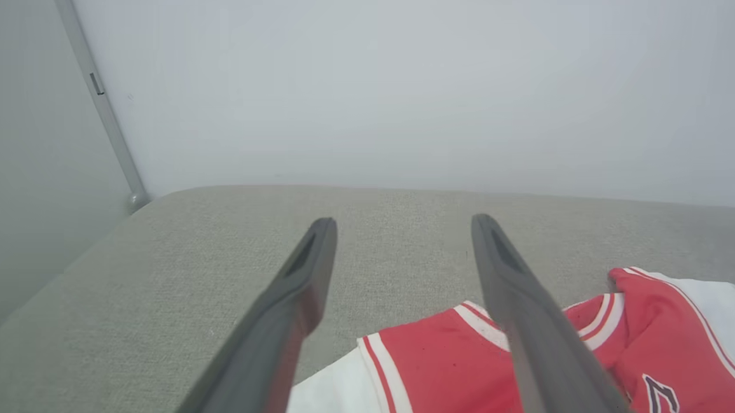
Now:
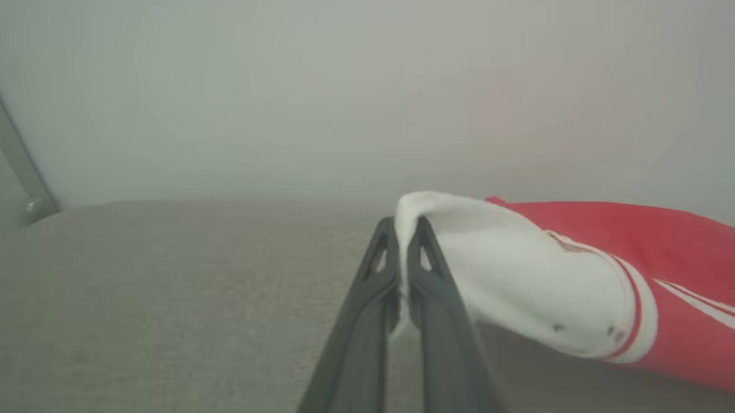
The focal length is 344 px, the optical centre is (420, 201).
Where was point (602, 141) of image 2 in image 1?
[567, 122]
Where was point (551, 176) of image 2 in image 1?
[528, 154]
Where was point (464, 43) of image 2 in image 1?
[449, 53]
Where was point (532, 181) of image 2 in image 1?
[513, 159]
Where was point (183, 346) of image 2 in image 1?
[269, 254]
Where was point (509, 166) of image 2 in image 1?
[493, 147]
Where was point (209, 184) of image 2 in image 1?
[258, 176]
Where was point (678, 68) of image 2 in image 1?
[621, 59]
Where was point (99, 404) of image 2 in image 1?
[224, 281]
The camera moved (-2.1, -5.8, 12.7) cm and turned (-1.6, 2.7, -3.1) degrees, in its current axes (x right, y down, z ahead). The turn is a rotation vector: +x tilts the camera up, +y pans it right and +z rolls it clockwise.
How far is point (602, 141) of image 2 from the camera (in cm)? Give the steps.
In image 1: (567, 122)
Lens distortion: small
Corrected for the turn = (567, 122) rotated by (1.6, -2.7, 3.1) degrees = (553, 121)
Parallax in x = 553 − 602 = -49 px
Pixels from centre = 553 − 420 = 133 px
Depth = (focal length × move right − pixels from centre × move ahead) / parallax = (344 × (-2.1) − 133 × 12.7) / (-49) = (-722.4 − 1689.1) / (-49) = -2411.5 / (-49) = 49.2 cm
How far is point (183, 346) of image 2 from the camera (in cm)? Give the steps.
In image 1: (269, 254)
Lens distortion: small
Corrected for the turn = (269, 254) rotated by (1.6, -2.7, 3.1) degrees = (247, 236)
Parallax in y = 236 − 346 = -110 px
Pixels from centre = 236 − 201 = 35 px
Depth = (focal length × move down − pixels from centre × move ahead) / parallax = (344 × (-5.8) − 35 × 12.7) / (-110) = (-1995.2 − 444.5) / (-110) = -2439.7 / (-110) = 22.2 cm
